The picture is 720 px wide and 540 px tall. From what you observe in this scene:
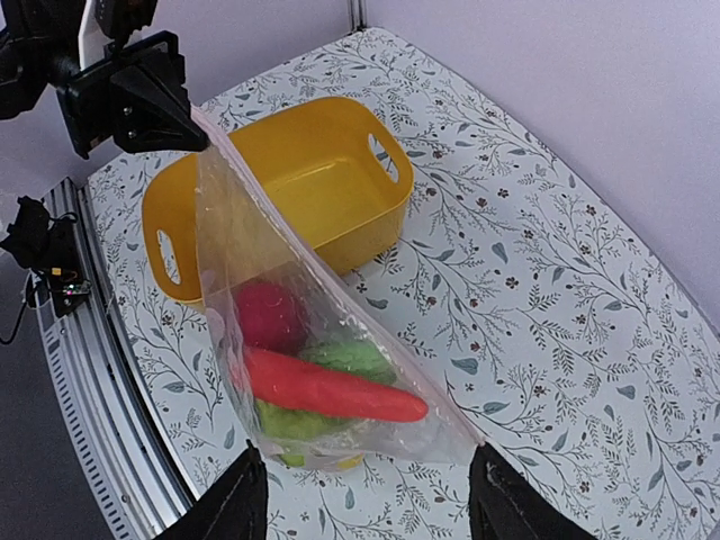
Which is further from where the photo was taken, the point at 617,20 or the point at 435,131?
the point at 435,131

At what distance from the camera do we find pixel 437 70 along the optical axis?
0.663m

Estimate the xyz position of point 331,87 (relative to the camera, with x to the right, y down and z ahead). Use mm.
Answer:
(-56, -332, 652)

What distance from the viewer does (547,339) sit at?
434 millimetres

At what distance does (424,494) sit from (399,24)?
2.716 ft

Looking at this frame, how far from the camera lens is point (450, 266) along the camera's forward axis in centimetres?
48.5

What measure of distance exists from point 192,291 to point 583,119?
0.594 m

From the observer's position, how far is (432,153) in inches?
22.34

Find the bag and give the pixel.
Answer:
[304, 338]

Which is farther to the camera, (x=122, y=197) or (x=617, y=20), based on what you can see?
(x=122, y=197)

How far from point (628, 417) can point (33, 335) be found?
890mm

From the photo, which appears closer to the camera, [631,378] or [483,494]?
[483,494]

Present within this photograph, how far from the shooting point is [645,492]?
33.4 cm

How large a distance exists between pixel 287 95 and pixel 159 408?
1.846 feet

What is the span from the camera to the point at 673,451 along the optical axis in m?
0.350

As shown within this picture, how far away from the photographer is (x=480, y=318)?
45.2 centimetres

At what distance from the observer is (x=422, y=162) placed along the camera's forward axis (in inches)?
22.07

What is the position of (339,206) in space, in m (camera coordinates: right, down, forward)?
(-0.031, -0.085, 0.527)
